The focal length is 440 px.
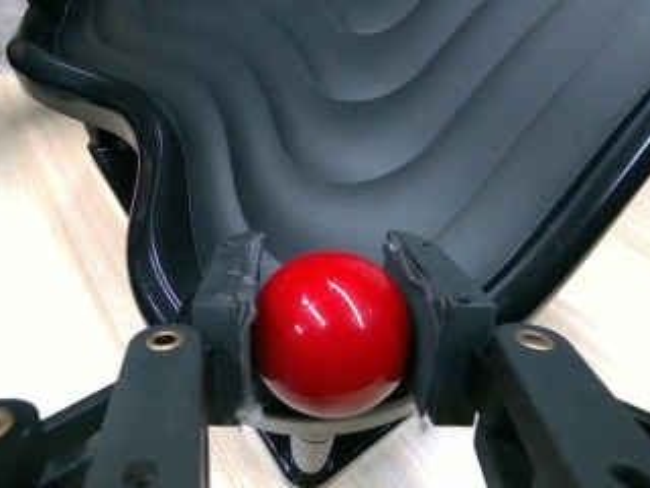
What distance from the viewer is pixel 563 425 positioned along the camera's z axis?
0.06 m

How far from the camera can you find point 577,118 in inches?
5.69

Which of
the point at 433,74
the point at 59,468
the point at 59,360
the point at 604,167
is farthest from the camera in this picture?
the point at 59,360

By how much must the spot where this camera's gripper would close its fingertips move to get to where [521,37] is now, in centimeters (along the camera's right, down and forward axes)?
(6.9, -7.8, 4.6)

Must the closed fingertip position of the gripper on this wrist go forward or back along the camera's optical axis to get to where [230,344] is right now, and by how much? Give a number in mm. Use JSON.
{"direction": "back", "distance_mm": 38}

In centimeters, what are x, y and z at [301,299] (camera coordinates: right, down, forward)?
(-0.5, 1.1, 8.5)

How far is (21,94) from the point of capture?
13.59 inches

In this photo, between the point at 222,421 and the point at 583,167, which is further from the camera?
the point at 583,167

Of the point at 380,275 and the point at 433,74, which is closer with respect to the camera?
the point at 380,275

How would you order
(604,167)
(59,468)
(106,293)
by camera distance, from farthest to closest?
(106,293), (604,167), (59,468)

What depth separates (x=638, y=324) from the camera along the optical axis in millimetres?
253

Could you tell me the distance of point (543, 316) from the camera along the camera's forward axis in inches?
9.89

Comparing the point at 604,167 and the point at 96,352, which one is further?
the point at 96,352

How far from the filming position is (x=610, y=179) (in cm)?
13.4

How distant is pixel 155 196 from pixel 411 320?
0.10 meters

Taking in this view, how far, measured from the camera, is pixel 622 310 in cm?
25.8

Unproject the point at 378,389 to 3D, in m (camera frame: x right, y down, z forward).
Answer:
(0.010, 0.028, 0.086)

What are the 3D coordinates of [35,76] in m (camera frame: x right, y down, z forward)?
(-0.127, -0.074, 0.181)

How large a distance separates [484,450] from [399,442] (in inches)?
5.64

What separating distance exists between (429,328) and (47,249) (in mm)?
259

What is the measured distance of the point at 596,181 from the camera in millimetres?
135

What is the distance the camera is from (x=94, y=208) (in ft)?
0.91

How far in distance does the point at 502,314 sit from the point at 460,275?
1.22 inches

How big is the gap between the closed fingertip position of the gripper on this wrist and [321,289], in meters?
0.03

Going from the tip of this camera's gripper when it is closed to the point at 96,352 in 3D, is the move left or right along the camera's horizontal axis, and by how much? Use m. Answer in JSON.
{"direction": "left", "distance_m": 0.118}

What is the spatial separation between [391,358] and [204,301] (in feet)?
0.12

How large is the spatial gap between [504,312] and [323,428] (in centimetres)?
5.1
